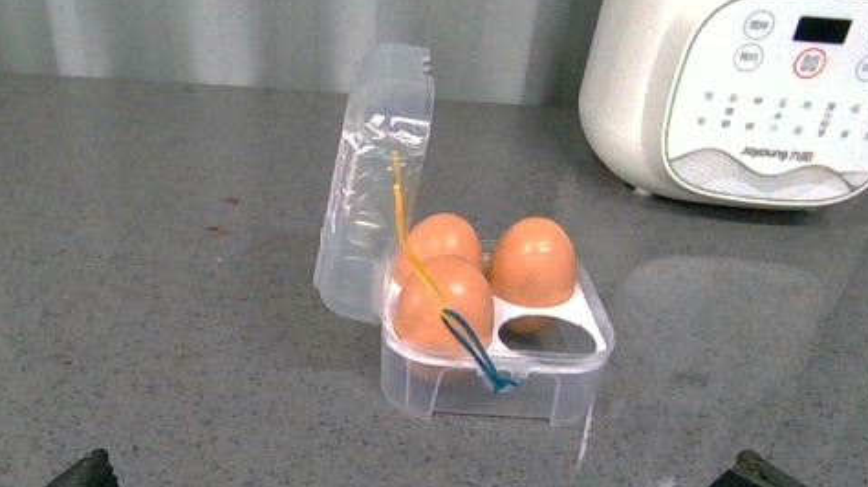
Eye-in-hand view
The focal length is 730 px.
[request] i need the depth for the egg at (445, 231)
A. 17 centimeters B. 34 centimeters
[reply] B.
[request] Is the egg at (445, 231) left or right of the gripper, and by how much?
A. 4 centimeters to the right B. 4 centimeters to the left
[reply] A.
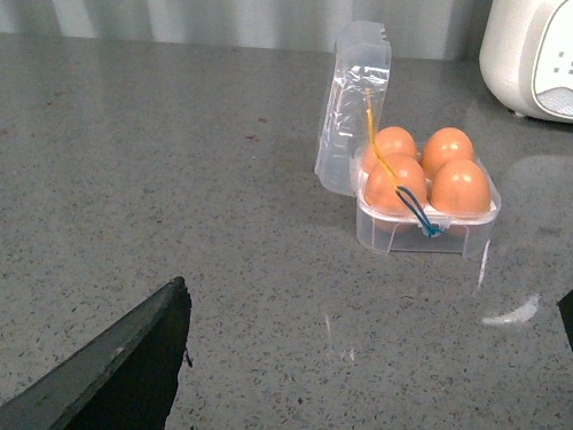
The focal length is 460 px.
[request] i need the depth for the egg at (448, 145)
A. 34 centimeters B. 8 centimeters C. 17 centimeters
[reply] A.
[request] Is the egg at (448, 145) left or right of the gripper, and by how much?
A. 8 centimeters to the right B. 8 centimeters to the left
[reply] A.
